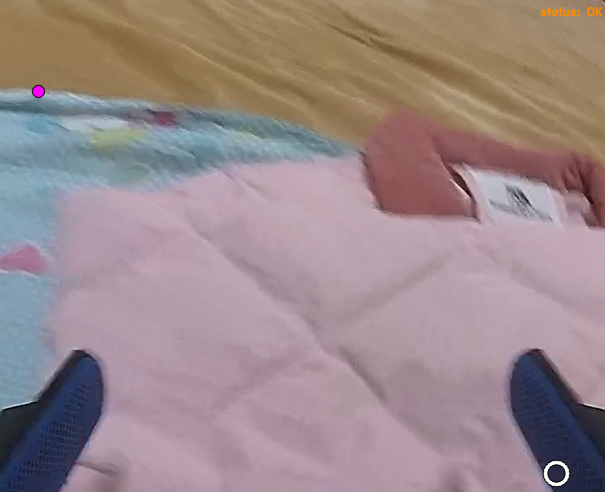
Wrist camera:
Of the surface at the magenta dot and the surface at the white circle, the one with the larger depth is the surface at the magenta dot.
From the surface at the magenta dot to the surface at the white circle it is 38.3 centimeters.
